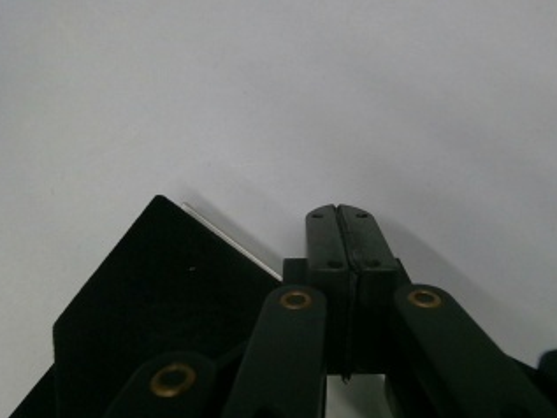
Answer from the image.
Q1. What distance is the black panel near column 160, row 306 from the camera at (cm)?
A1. 9.1

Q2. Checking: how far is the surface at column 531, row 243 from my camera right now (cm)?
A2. 10.4

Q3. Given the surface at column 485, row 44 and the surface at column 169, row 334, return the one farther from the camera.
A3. surface at column 485, row 44

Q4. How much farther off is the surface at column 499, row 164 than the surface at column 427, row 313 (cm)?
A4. 4.8

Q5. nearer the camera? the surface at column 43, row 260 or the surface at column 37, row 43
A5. surface at column 43, row 260

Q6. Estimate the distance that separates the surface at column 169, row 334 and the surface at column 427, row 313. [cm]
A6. 5.7

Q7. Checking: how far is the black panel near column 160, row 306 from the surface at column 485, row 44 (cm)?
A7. 13.2

